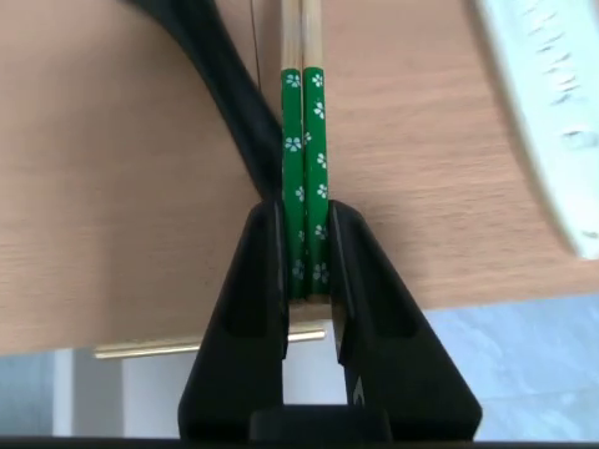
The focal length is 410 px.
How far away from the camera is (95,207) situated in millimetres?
151

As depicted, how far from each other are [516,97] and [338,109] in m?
0.071

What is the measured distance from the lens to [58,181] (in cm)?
15.3

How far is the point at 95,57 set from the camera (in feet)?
0.551

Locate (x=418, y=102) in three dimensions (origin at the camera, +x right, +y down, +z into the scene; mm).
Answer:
(47, -48, 165)

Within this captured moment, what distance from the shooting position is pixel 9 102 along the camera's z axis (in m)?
0.161

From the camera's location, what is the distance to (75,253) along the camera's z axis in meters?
0.146

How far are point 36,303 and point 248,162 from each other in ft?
0.304

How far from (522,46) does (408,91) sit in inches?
2.04

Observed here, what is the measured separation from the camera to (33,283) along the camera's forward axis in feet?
0.466

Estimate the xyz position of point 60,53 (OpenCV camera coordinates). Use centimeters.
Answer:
(-10.4, -7.5, 16.9)

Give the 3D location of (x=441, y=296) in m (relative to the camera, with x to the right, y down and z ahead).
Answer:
(0.050, 0.026, 0.150)

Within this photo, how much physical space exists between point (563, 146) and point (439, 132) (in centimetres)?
5.0

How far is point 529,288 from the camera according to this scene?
15.2cm

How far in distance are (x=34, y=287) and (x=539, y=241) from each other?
0.615 feet

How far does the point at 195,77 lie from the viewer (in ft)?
0.544

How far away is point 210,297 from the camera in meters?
0.145

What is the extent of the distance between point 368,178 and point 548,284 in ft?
0.247
